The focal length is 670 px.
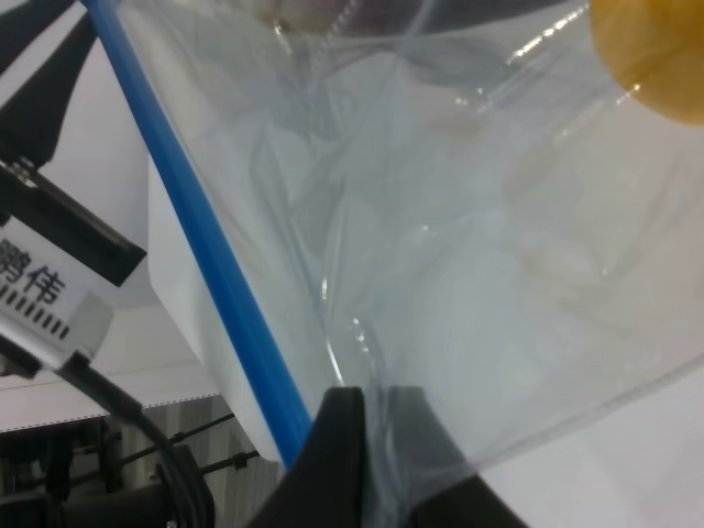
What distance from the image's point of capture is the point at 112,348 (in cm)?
126.1

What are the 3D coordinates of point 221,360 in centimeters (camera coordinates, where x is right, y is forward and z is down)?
(-12.3, 62.4, 8.9)

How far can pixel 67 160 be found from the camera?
2.540 feet

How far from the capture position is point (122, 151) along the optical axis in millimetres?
800

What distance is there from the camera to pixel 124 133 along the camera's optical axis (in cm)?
79.0

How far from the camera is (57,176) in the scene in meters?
0.78

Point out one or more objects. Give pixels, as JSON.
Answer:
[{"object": "bag", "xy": [463, 264]}]

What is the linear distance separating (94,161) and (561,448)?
0.68 metres

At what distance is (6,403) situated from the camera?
1.30 meters

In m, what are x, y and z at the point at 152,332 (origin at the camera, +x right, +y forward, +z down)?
(-0.386, 1.287, 0.130)

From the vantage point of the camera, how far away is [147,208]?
2.792ft

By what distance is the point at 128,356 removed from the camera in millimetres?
1290
